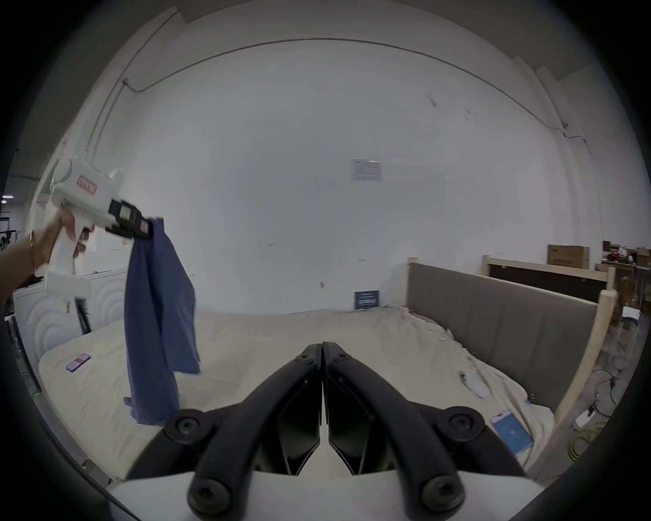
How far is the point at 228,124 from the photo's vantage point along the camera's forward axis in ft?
3.738

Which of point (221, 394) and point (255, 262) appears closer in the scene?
point (221, 394)

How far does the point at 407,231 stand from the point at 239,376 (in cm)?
128.2

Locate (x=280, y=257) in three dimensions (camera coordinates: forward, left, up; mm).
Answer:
(1244, 293, 18)

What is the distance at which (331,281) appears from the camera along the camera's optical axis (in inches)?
50.02

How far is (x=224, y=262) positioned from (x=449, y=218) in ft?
5.564

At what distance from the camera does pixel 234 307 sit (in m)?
1.250

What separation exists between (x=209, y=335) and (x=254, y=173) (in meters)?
1.054

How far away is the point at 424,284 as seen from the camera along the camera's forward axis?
96.8 cm

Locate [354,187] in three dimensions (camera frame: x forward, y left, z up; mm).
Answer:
(1230, -193, 491)

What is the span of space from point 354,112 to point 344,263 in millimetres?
1138

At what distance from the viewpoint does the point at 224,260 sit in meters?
1.228

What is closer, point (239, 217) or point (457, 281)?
point (457, 281)

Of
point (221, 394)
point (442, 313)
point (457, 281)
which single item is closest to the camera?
point (221, 394)

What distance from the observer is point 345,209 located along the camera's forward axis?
1.241 m

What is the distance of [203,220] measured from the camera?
3.941 ft

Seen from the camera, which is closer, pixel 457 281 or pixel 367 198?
pixel 457 281

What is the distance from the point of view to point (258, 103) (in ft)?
3.708

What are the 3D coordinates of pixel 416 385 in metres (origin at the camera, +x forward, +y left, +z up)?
(0.462, -0.273, -0.378)

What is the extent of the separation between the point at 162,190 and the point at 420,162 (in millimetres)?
2072

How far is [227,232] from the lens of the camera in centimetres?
121.7

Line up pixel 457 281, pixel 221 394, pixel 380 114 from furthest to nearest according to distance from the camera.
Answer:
1. pixel 380 114
2. pixel 457 281
3. pixel 221 394

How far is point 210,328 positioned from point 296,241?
75.3cm
